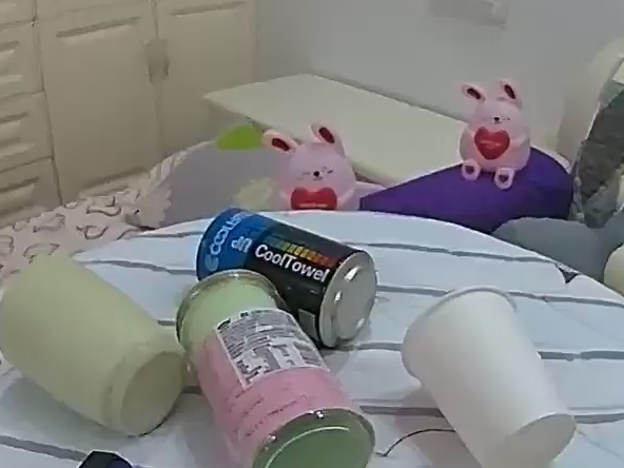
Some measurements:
[INFO] the white paper cup at pixel (468, 349) overall length: 4.0 inches
[INFO] estimated width of the white paper cup at pixel (468, 349): 2.3 inches
[INFO] shallower of the white paper cup at pixel (468, 349) and the dark can at pixel (327, 283): the white paper cup
